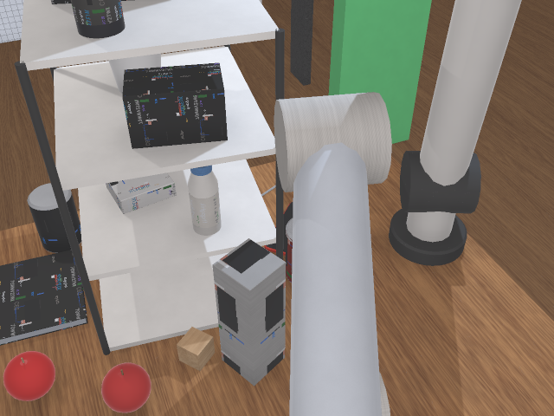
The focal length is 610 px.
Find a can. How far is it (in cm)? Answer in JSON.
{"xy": [52, 218], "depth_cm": 104.9}
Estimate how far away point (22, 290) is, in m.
1.019
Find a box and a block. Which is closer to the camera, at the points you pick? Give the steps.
Box: at (175, 105), depth ≈ 75.4 cm
Block: at (196, 348), depth ≈ 89.8 cm
Comparison: 75.4 < 89.8
Closer: box
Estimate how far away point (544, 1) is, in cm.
398.9
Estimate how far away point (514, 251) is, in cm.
221.8
